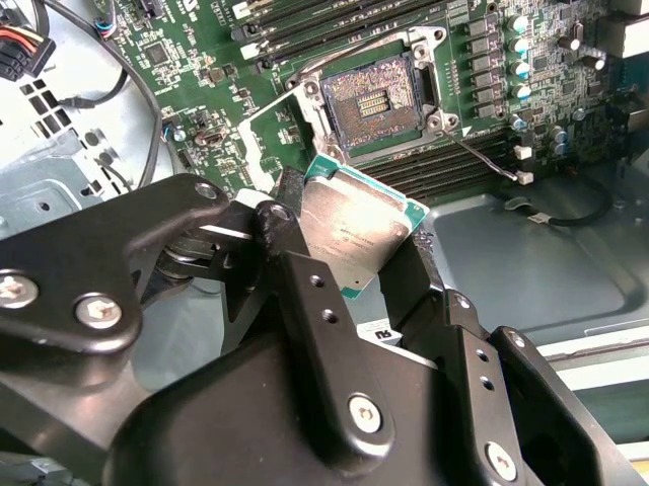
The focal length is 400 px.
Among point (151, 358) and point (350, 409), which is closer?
point (350, 409)

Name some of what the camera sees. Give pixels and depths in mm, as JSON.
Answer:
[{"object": "socket", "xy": [373, 101], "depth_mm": 261}, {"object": "cpu", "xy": [355, 228], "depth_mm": 145}]

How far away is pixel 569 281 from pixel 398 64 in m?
0.16

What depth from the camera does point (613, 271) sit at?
215 mm

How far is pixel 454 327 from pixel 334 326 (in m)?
0.04

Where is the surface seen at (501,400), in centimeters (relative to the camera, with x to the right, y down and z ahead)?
(3.7, 3.3, 8.3)

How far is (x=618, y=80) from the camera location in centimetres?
25.2

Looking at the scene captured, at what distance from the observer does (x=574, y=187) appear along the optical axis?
0.27 meters

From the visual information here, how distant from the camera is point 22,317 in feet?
0.18

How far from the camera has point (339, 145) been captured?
0.28m

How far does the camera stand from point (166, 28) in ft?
0.79

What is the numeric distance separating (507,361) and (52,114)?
30.2cm

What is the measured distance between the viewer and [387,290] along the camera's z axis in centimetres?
14.7

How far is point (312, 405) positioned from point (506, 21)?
25.6 centimetres

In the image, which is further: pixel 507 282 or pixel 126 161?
pixel 126 161

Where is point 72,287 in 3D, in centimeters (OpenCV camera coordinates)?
(-4.0, 0.7, 6.4)

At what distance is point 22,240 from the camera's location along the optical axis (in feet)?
0.22

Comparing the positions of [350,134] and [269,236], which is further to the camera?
[350,134]
